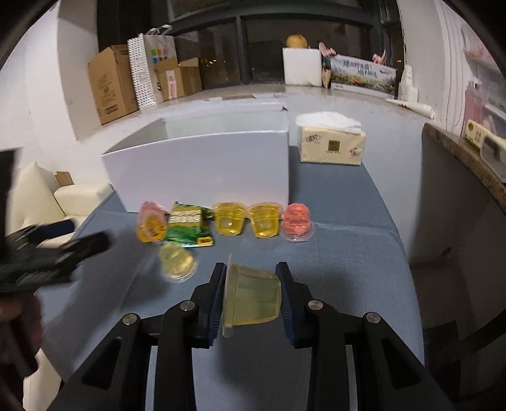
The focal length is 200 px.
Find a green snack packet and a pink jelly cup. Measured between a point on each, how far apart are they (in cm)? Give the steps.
Green snack packet: pixel (188, 228), depth ≈ 24.0 cm
Pink jelly cup: pixel (296, 223), depth ≈ 22.2 cm
Difference across the image ≈ 13.3 cm
Depth difference = 24.0 − 22.2 = 1.8 cm
Total distance = √(difference across the image² + depth difference²) = √(13.3² + 1.8²) = 13.4 cm
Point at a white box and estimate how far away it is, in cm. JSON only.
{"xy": [202, 168], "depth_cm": 22.1}
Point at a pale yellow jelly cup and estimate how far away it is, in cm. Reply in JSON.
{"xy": [251, 297], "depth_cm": 9.6}
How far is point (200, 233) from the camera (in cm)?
24.2
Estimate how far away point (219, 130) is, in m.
0.383
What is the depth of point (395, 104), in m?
0.433
